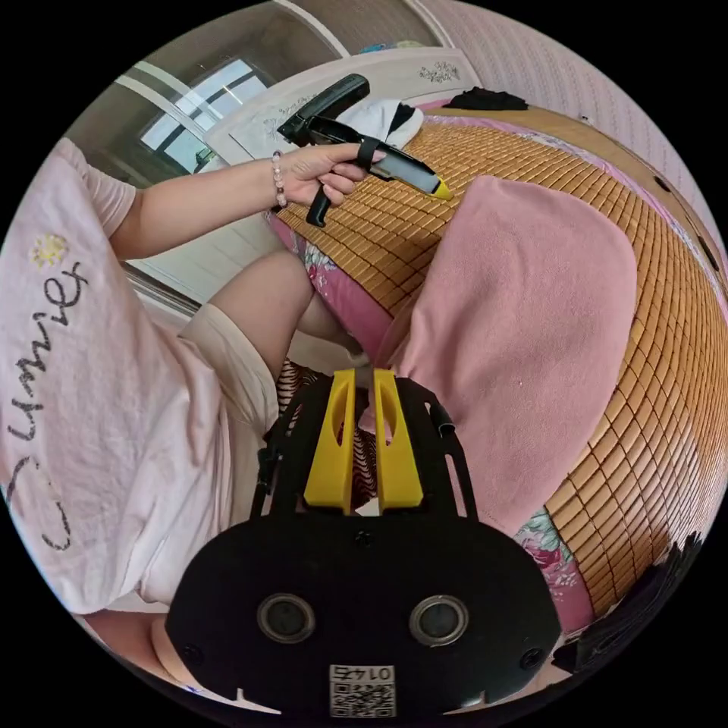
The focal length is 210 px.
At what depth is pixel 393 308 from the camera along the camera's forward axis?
0.278 meters

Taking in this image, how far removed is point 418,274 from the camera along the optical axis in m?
0.270
